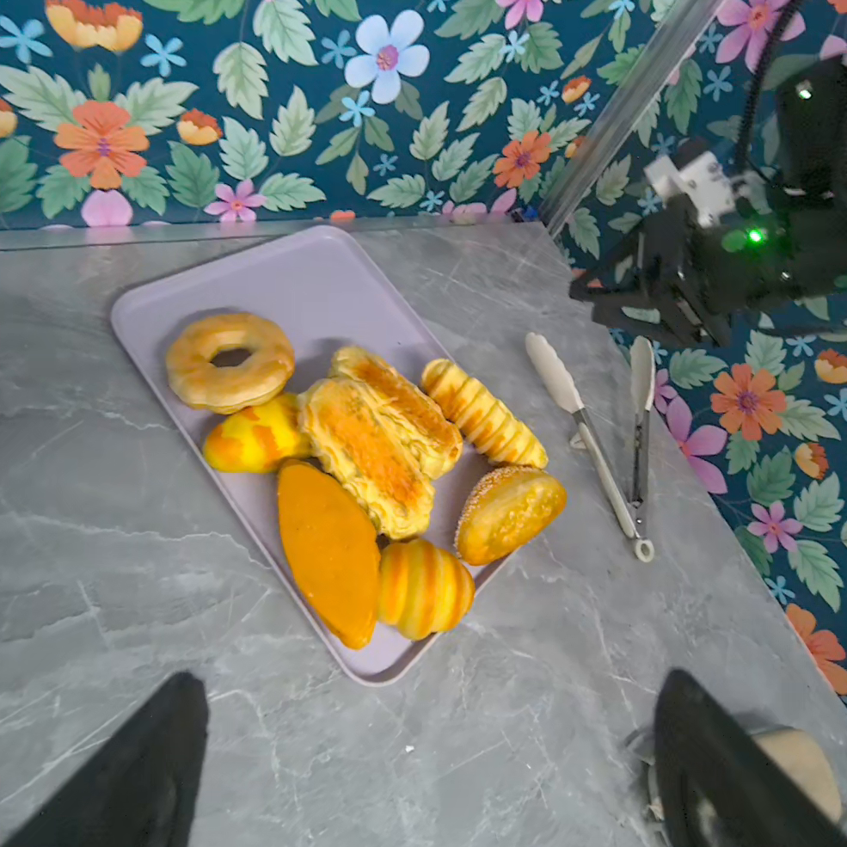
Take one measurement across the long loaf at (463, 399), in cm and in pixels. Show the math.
Actual size: about 13.0 cm
Opposite edges: (428, 364), (530, 466)
Apparent size = sqrt((530 - 428)^2 + (466 - 364)^2) = 144 px
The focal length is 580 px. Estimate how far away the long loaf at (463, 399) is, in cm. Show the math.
Depth = focal length * actual size / apparent size = 580 * 13.0 / 144 = 52.4 cm
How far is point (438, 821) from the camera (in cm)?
40.6
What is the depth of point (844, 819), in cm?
53.6
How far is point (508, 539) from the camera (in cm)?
49.4
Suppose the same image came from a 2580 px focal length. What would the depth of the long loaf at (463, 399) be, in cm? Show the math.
Depth = focal length * actual size / apparent size = 2580 * 13.0 / 144 = 232.9 cm
